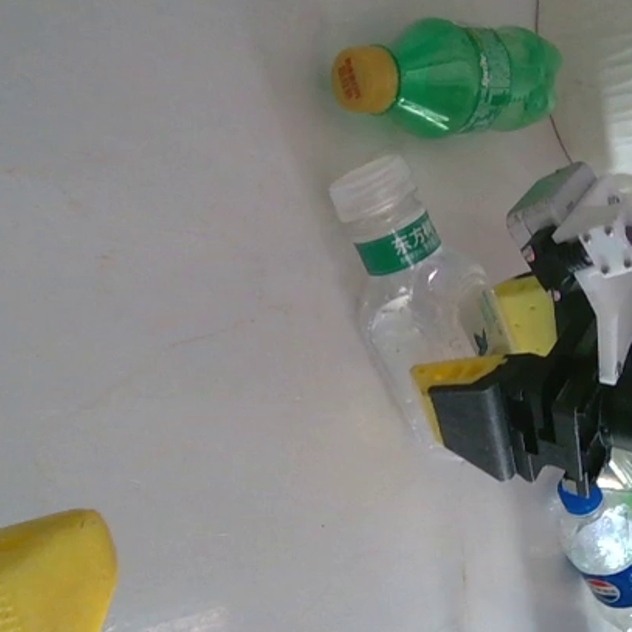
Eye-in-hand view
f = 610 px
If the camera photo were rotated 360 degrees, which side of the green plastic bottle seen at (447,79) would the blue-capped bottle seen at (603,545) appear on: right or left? right
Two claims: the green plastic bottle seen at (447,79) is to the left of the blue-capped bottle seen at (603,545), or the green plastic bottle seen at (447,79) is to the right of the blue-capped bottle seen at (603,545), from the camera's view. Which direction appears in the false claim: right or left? right
